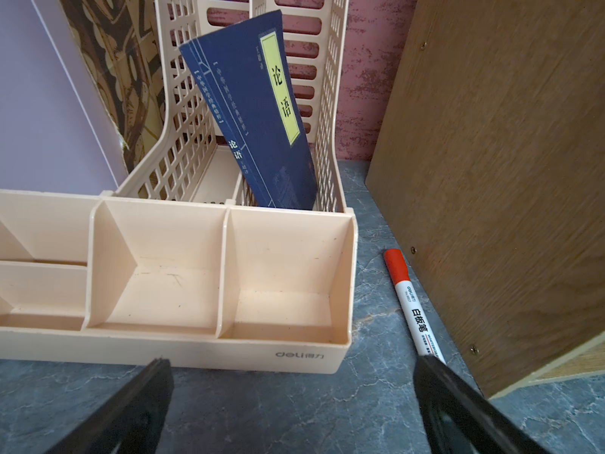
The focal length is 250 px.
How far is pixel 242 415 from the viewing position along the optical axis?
16.8 centimetres

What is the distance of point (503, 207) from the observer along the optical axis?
17.3cm

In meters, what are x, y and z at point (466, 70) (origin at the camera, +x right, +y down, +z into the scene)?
(0.128, -0.114, 0.203)

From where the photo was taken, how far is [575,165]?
13.4cm

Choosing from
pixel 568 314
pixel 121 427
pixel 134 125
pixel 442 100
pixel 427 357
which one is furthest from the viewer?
pixel 442 100

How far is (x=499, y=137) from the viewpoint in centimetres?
17.5

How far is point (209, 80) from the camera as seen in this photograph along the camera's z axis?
161 millimetres

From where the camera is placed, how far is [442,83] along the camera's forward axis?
8.97 inches

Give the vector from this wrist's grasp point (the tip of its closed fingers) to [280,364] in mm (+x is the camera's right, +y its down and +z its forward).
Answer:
(-12, 39, 80)

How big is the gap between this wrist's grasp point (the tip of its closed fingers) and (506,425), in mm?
62

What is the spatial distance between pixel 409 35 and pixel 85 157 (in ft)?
1.080

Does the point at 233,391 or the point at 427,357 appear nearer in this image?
the point at 427,357

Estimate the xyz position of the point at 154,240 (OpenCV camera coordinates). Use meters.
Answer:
(-0.107, 0.009, 0.180)

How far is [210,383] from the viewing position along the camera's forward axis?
7.00 inches

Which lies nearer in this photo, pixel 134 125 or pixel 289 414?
pixel 289 414

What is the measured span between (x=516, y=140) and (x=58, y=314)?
334 mm

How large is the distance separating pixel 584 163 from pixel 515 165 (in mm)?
36

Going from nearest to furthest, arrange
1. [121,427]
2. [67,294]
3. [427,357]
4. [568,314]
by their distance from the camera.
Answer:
[121,427], [427,357], [568,314], [67,294]

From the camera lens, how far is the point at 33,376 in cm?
16.8

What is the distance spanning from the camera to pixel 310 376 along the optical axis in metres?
0.189

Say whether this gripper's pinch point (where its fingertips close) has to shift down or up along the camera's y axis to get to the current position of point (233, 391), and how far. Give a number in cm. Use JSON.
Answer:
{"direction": "down", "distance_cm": 5.7}

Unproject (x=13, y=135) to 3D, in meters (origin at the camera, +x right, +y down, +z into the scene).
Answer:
(-0.196, -0.058, 0.164)

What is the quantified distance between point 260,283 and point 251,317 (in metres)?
0.027

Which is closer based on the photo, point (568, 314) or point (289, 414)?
point (568, 314)

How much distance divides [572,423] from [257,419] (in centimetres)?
22.0

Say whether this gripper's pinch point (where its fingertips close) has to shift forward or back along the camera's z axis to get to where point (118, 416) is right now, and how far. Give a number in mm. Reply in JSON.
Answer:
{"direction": "back", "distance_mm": 30}

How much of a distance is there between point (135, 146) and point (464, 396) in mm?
252
